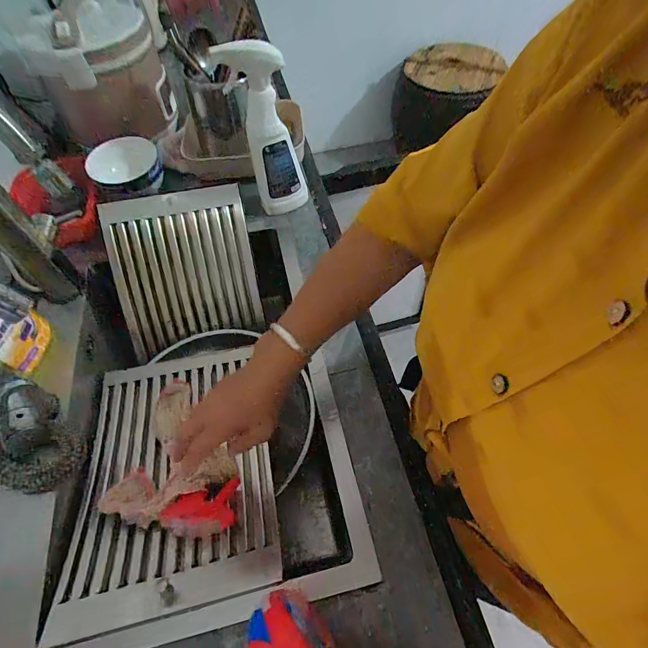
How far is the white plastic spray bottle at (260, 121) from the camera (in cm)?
63.5
